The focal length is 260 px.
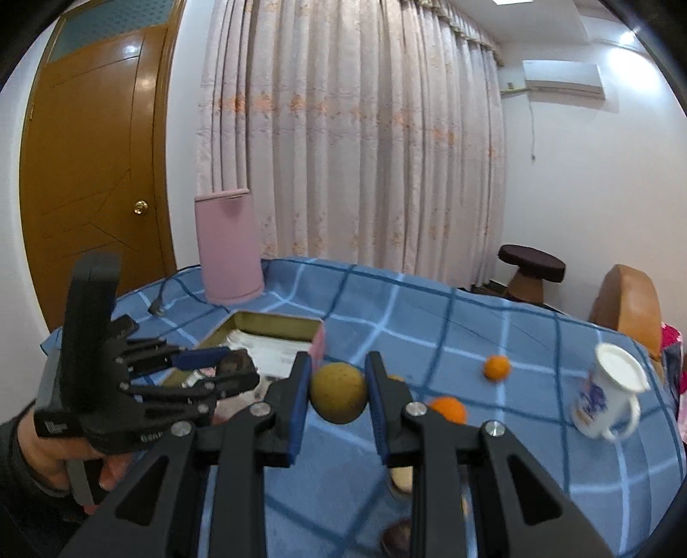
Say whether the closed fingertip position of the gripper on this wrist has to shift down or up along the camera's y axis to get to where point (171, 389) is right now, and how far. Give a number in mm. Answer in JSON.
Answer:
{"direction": "down", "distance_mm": 25}

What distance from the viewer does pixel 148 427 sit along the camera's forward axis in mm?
99

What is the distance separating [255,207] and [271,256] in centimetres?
24.5

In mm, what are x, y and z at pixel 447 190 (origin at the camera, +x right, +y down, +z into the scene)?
(811, -750, 1684)

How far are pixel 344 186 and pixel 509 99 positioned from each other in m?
2.12

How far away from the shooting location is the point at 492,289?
225.6 cm

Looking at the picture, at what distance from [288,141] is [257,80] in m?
0.34

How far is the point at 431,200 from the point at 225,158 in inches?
51.45

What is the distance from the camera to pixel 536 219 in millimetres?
1849

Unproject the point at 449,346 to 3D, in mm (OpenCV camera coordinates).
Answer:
(180, 82, 383)

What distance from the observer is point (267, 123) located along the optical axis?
3.117 feet

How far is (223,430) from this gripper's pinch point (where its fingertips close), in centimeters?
7.1

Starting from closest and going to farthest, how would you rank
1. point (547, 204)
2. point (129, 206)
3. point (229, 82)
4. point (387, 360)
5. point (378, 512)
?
point (378, 512)
point (387, 360)
point (229, 82)
point (129, 206)
point (547, 204)

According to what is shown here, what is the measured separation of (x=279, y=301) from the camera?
1.735 ft

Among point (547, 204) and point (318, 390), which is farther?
point (547, 204)

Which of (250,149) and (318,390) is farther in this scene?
(250,149)

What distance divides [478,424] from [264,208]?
1125mm

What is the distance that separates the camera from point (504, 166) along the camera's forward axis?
73.51 inches

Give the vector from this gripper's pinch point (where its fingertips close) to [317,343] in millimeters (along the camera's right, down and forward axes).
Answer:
(-24, 27, 208)

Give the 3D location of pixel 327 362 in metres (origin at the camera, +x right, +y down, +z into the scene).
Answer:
(-0.011, 0.096, 0.360)

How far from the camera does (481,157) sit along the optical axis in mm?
1738

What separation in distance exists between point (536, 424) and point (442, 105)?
189.2cm

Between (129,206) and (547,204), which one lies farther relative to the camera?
(547,204)

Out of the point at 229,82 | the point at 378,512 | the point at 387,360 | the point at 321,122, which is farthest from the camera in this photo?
the point at 321,122

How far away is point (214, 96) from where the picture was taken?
77.5cm

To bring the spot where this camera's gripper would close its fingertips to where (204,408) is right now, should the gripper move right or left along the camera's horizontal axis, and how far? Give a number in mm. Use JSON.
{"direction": "left", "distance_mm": 79}

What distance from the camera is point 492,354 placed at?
1.159 ft
